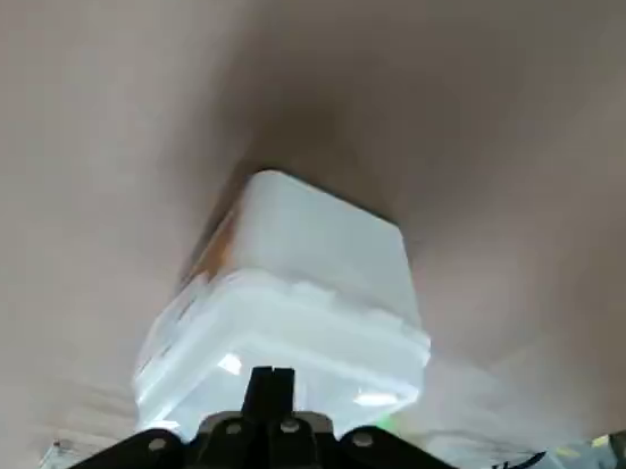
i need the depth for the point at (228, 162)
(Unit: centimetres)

31.9

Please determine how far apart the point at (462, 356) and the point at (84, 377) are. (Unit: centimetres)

50.9

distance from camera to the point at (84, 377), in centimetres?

60.9

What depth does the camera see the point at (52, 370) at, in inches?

23.6

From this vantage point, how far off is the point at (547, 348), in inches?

19.5

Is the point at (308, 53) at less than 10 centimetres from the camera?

no

